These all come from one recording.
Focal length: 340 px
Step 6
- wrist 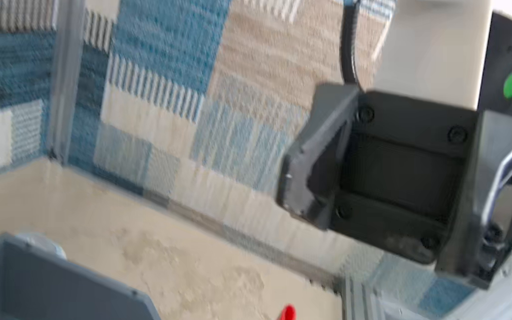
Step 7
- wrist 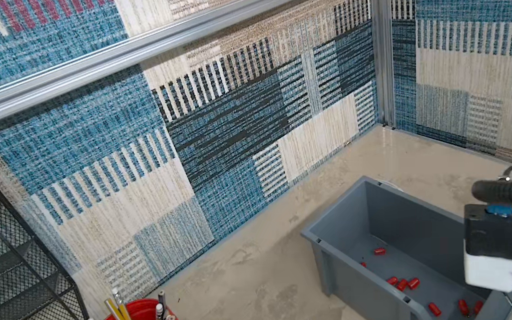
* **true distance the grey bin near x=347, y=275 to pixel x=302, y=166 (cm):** 37
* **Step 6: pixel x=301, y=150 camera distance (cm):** 12
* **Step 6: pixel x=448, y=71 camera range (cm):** 15
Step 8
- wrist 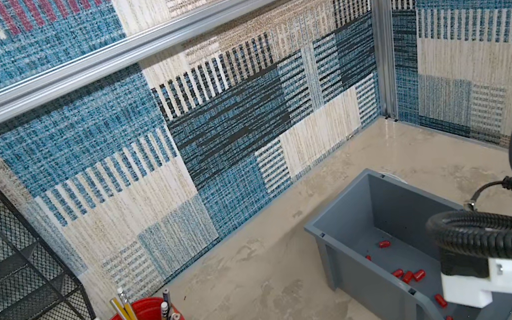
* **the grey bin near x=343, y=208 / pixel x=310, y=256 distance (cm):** 12
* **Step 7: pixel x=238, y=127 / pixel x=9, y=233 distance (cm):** 38
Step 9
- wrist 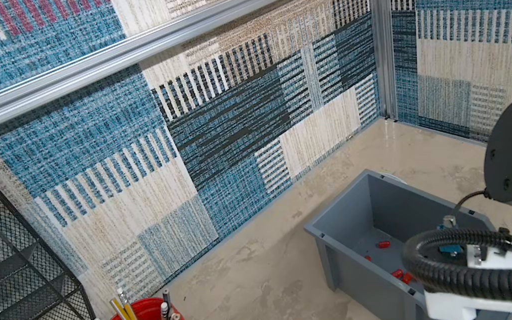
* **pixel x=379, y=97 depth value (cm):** 90
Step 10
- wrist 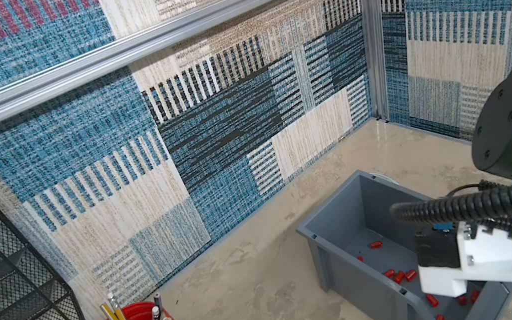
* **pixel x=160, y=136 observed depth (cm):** 59
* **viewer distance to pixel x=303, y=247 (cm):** 61
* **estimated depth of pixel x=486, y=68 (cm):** 64
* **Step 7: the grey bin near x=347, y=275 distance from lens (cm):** 45
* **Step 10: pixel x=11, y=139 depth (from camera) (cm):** 48
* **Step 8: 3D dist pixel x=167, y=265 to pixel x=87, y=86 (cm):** 33
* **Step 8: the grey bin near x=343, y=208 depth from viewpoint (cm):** 52
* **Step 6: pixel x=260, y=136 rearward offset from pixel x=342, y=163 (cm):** 53
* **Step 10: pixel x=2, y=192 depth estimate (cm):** 49
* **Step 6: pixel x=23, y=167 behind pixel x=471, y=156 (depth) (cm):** 61
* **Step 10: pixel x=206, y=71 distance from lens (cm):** 61
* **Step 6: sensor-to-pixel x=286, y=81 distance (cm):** 64
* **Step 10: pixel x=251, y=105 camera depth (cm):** 69
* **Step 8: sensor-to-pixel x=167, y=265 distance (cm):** 66
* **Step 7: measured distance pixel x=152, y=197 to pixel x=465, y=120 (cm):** 69
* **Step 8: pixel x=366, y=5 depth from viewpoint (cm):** 78
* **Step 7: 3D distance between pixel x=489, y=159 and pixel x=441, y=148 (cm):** 10
